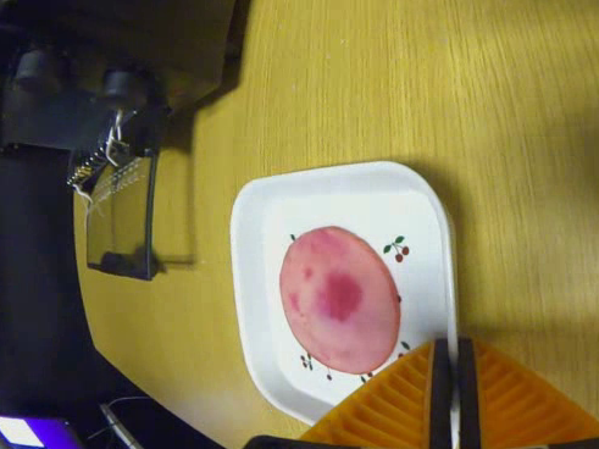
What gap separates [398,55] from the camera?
17.8cm

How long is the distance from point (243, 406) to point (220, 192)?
224mm

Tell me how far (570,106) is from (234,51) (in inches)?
10.55

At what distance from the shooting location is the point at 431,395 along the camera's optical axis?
0.340 ft

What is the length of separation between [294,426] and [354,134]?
0.252m

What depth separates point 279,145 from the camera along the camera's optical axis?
25.5 cm

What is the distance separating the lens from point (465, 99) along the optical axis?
0.151m

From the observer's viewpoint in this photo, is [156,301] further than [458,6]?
Yes

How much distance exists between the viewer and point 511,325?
14.2 cm

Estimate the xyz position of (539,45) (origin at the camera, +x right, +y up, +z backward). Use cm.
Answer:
(9.4, 8.5, -12.3)

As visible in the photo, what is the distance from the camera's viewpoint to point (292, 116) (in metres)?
0.245

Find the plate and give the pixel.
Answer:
[422,214]

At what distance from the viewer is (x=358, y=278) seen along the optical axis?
185 millimetres

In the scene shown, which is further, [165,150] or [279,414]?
[165,150]

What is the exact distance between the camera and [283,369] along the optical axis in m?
0.245

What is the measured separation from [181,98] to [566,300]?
30.1 centimetres

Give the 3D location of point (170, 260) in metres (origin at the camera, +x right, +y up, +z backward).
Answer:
(-0.144, -0.047, -0.408)

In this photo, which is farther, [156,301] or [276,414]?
[156,301]
